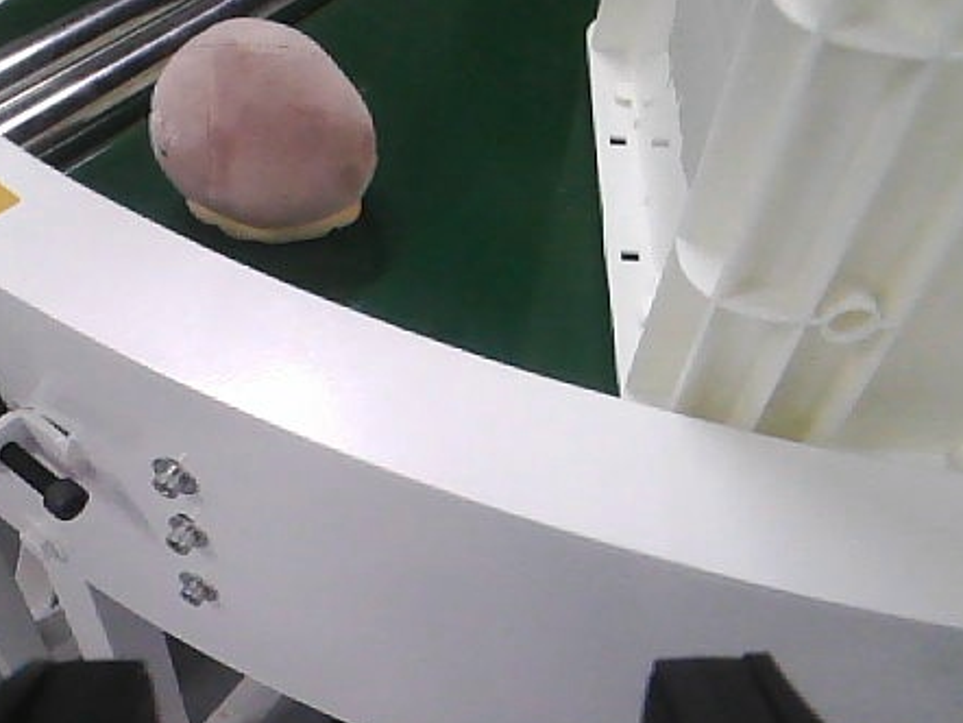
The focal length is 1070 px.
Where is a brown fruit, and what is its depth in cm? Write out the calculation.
Location: (266, 123)
Endpoints: (196, 38), (329, 231)
Span in the image = √((329 − 196)² + (231 − 38)²) = 234 px
Real span ≈ 9.0 cm
Depth = focal length × real span ÷ span in the image = 1070 × 9.0 ÷ 234 = 41.2 cm
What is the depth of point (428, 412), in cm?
35.2
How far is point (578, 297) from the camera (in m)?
0.444
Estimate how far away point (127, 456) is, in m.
0.413
